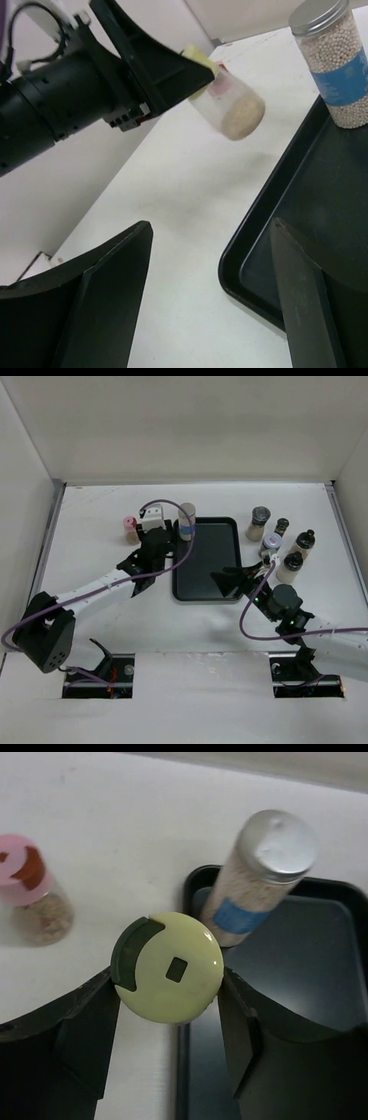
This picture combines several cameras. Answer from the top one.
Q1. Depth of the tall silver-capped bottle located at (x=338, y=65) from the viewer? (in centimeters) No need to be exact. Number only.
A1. 31

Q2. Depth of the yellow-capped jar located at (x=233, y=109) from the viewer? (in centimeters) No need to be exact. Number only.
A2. 32

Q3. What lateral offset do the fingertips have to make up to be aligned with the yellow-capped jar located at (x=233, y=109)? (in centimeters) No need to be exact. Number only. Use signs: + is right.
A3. 2

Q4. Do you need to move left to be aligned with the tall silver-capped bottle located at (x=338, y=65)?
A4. no

